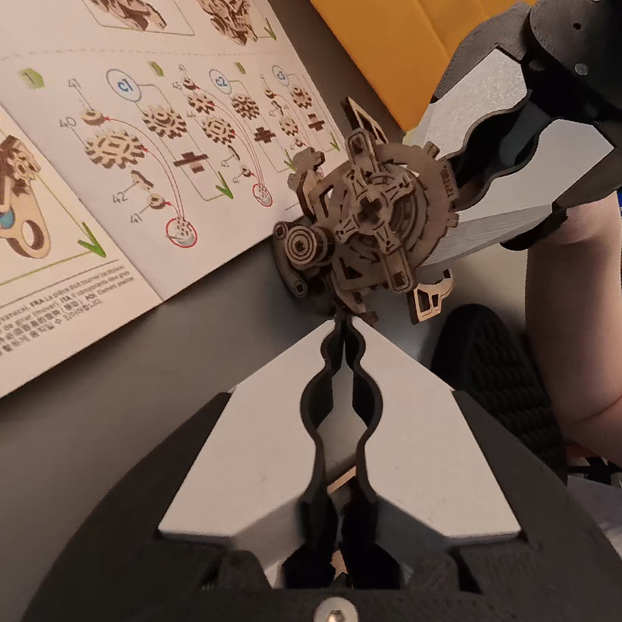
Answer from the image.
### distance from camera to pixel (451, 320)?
24.0cm

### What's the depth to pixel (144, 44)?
15.2cm

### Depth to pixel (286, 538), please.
6.7cm

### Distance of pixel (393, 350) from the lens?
10.9cm

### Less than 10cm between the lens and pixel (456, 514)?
yep

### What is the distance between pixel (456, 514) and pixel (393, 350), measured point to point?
5.4cm

